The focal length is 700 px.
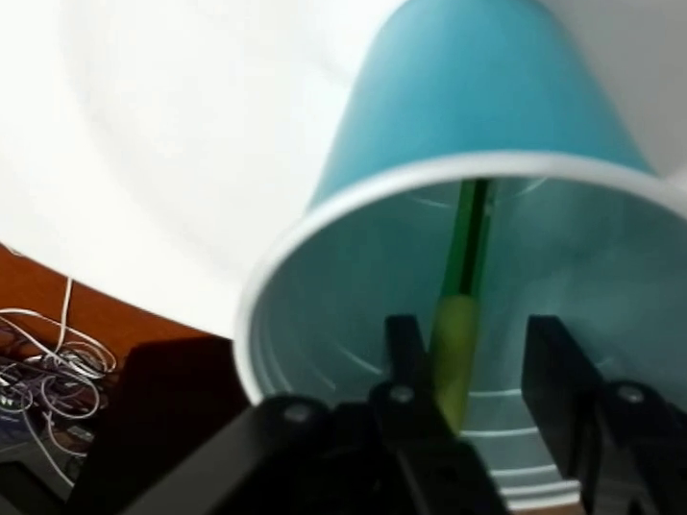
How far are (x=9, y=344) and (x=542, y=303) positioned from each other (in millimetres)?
1528

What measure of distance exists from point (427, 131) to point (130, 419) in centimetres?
128.7

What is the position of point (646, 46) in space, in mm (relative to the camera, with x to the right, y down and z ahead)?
(88, -62, 209)

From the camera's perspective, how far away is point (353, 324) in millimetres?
171

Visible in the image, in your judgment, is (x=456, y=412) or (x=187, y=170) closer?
(x=456, y=412)

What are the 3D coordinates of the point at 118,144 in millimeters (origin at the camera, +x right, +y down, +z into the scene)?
(-78, -39, 246)

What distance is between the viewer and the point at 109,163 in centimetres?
25.2

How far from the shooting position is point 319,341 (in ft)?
0.523

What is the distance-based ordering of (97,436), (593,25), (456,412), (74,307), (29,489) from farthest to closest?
(29,489) → (74,307) → (97,436) → (593,25) → (456,412)

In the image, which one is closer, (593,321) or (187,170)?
(593,321)

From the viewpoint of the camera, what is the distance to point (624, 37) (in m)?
0.208

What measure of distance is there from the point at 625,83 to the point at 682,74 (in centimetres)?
1.6

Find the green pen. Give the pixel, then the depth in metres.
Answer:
(458, 331), 0.159 metres

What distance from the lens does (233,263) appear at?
10.95 inches

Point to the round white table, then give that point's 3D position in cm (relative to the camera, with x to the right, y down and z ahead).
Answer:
[183,102], at (-5.3, -5.1, 23.3)

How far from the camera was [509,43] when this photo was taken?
0.150 meters

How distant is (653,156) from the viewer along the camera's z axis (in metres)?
0.232

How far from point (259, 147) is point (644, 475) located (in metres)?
0.175

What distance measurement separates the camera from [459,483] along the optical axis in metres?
0.093

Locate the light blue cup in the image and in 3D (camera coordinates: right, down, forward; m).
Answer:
[481, 82], at (0.025, -0.032, 0.128)
